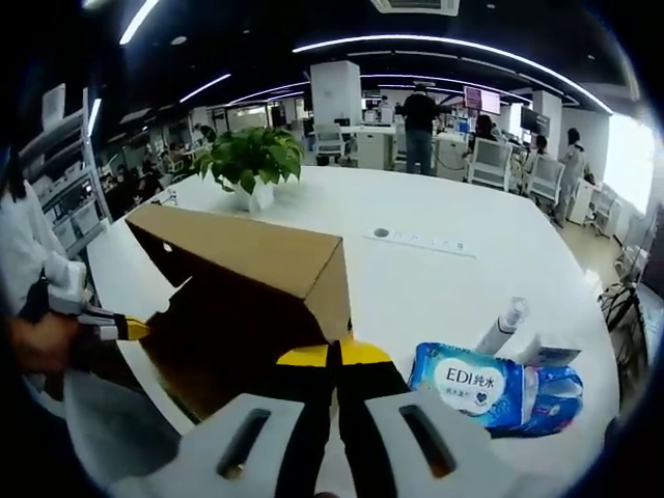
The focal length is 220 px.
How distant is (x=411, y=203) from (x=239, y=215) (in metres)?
0.600

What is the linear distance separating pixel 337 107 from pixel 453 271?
553.2cm

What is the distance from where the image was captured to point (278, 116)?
579.3 cm

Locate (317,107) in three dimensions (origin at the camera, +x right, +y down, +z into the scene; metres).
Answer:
(-0.388, -3.579, 4.845)

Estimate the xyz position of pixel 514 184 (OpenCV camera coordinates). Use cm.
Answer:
(240.1, -81.3, 207.1)

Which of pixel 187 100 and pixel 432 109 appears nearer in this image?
pixel 432 109

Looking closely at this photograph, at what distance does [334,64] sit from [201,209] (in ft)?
17.991

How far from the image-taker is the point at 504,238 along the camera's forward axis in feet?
1.643

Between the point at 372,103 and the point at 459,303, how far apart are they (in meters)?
6.388

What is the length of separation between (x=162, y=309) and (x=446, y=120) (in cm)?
624.1

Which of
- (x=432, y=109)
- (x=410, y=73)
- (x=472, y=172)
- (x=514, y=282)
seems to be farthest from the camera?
(x=410, y=73)

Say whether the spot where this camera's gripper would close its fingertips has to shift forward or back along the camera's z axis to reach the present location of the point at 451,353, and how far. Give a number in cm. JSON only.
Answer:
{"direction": "forward", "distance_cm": 10.9}

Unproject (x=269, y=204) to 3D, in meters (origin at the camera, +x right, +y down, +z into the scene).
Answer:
(-0.234, -0.149, 0.771)

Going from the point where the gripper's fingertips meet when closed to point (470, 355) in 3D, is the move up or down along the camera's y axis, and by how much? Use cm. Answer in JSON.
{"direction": "down", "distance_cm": 9.5}

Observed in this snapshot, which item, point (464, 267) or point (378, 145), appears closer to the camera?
point (464, 267)

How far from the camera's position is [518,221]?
574mm

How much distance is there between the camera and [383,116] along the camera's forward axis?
4685 millimetres

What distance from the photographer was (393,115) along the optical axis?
4.573 m

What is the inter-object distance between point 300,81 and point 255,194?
6305mm

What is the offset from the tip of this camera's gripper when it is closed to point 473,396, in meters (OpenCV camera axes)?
(0.163, 0.132, 0.051)

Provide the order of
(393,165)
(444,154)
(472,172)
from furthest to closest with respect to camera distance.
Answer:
(393,165) → (444,154) → (472,172)

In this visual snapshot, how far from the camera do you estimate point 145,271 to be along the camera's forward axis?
48.5 centimetres

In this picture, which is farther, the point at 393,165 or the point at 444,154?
the point at 393,165

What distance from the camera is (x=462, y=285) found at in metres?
0.381

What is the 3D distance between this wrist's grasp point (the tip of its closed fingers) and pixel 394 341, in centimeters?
21.8

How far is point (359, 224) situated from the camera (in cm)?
60.4

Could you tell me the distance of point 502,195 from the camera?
764mm
